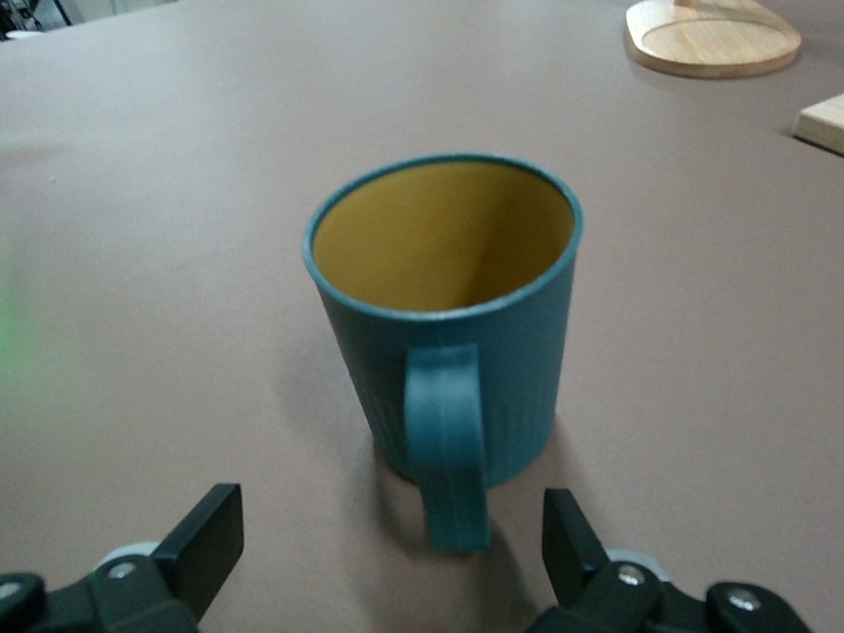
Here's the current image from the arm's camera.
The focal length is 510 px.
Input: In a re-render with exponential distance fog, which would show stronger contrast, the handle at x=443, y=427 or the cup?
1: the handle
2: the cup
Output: 1
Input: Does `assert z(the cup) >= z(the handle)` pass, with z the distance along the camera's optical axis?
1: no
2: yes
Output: 2
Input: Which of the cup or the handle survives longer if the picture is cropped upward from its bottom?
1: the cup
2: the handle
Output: 1
